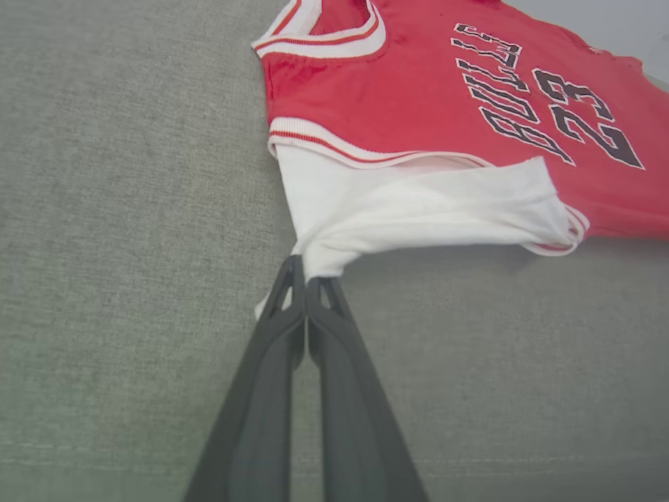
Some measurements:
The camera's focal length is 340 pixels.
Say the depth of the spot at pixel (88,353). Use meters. around 0.122 meters
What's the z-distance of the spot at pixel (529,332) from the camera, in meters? around 0.182 meters
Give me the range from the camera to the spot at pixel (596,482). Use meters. around 0.171 meters
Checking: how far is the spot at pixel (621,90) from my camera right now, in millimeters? around 332 millimeters
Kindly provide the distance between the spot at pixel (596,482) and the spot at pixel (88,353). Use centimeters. around 24.2 centimeters
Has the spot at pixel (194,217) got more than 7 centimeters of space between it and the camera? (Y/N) Y
